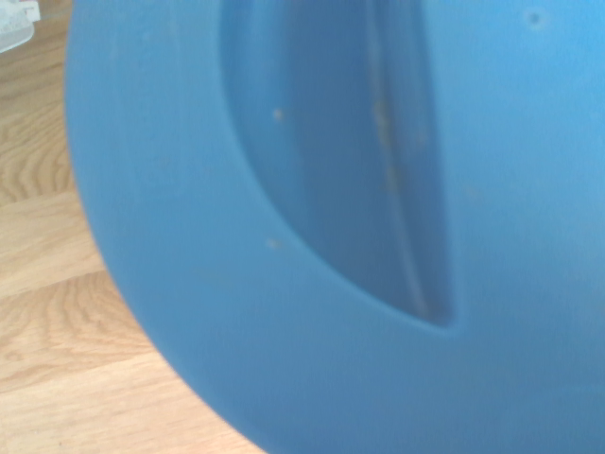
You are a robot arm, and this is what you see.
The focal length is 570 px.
I need to know: is the surface at (x=79, y=211) over 30 inches from the camera? True or false?

False

How far off is the surface at (x=45, y=261) from the surface at (x=79, y=211)?

1.3 inches

Check whether the distance from the camera to the surface at (x=40, y=265) exceeds 30 inches. True or false?

False

Straight-line distance, the surface at (x=40, y=265) to the surface at (x=181, y=392)?

4.2 inches

Work out how far the surface at (x=107, y=277) is from the camera's viewpoint.

12.7 inches

Estimate the distance that separates the surface at (x=158, y=407) and the surface at (x=40, y=91).

7.6 inches

Let me know the depth of the surface at (x=40, y=91).

13.3 inches

I'd like the distance from the camera to the surface at (x=45, y=261).

12.7 inches

